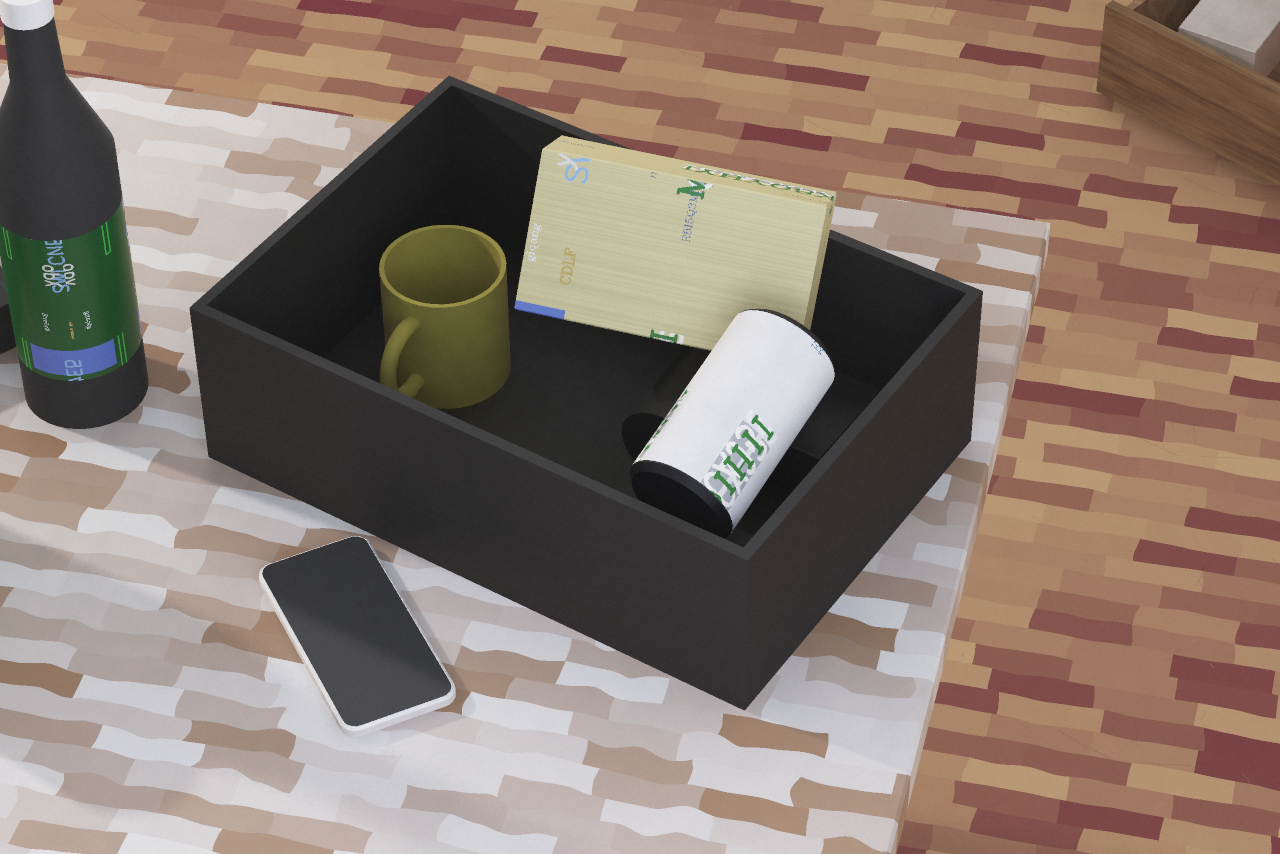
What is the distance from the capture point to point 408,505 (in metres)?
2.000

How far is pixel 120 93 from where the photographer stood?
234.7 cm

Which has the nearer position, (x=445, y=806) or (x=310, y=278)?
(x=445, y=806)

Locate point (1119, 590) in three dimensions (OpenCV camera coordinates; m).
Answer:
(0.408, 0.139, 2.949)

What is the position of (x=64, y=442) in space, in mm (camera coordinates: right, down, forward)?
(-349, 9, 2098)

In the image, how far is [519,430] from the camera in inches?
82.61

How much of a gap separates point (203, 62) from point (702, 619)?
5.653 ft

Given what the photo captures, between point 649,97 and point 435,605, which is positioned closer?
point 435,605

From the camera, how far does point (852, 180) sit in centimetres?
335.1

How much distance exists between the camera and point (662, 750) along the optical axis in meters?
1.915

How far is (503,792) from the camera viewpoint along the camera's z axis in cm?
189.3

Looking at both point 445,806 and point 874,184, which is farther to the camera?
point 874,184

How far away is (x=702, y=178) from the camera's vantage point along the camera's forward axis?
1.973 meters

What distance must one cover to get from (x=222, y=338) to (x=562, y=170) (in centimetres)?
22.1

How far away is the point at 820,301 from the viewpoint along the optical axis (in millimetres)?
2084

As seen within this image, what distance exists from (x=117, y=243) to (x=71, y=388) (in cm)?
10.4

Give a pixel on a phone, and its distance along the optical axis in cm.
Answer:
(356, 636), 196.8 cm

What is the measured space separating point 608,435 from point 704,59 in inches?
57.07

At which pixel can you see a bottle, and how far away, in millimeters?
(64, 237), 2003 millimeters
